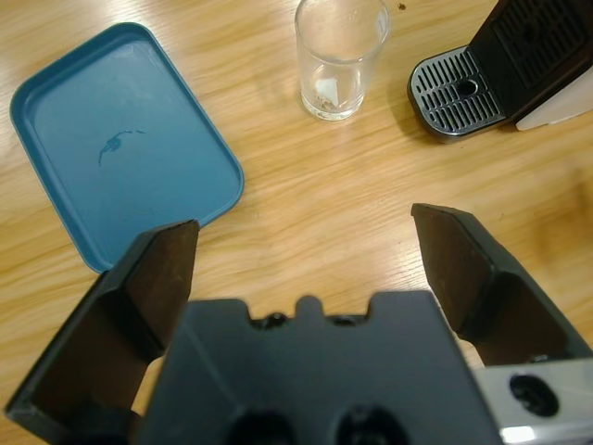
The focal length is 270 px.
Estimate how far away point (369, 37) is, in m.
0.229
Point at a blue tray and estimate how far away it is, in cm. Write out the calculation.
Position in the image: (128, 157)
Edge pixels: (48, 193), (197, 102)
Apparent size = sqrt((197 - 48)^2 + (193 - 102)^2) = 175 px
Actual size ≈ 17.1 cm
Distance = focal length * actual size / apparent size = 270 * 17.1 / 175 = 26.4 cm
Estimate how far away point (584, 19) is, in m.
0.163
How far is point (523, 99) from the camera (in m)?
0.234
